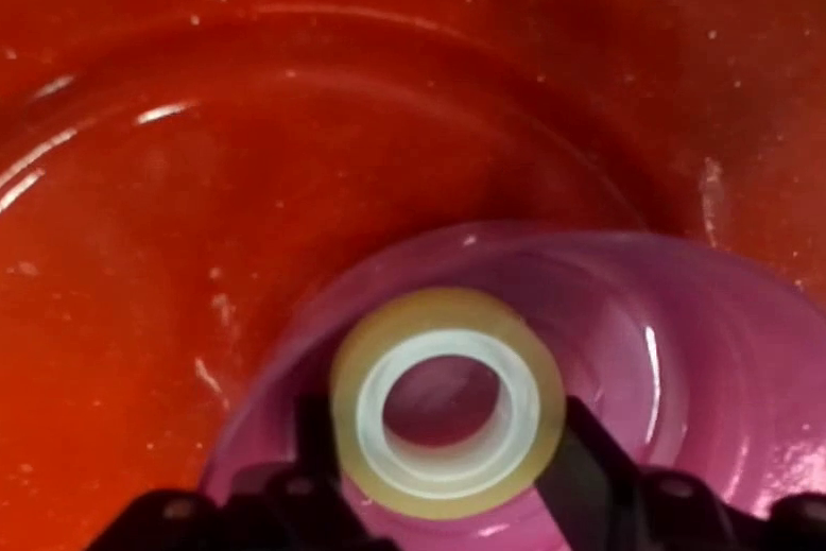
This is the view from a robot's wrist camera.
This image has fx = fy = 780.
> In the real world, how wide is the yellowish tape roll?
A: 2.7 inches
B: 1.8 inches
B
> depth from camera for the yellowish tape roll
A: 3.8 inches
B: 2.3 inches
C: 1.4 inches
D: 6.2 inches
D
